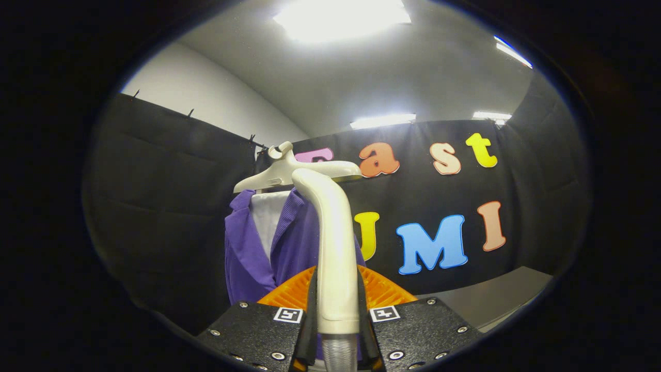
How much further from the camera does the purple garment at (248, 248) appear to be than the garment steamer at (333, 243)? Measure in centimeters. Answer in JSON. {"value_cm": 18.3}
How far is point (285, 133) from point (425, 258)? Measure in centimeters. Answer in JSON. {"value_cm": 291.7}
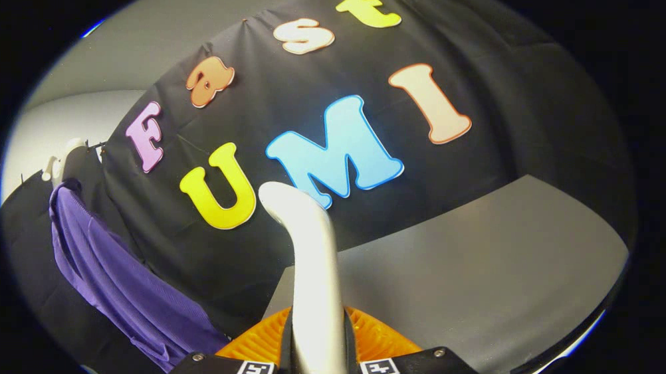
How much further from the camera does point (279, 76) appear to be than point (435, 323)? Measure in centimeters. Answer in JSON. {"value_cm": 45.5}
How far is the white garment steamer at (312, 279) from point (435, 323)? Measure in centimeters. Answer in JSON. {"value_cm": 15.6}
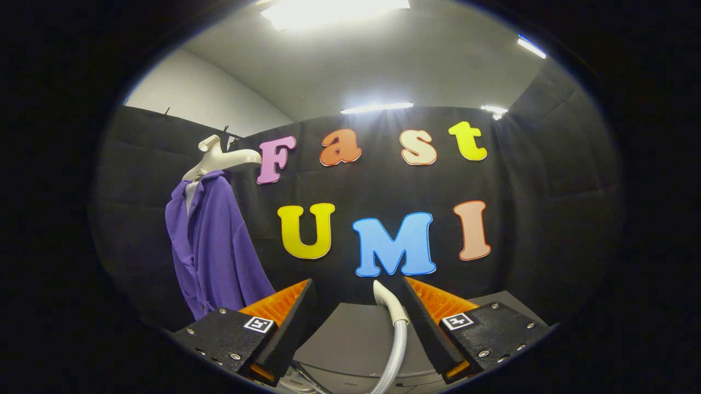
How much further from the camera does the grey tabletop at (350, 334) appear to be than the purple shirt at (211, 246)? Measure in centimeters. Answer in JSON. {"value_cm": 3.9}
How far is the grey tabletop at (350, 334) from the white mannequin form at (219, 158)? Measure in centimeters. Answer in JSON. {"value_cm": 56.7}
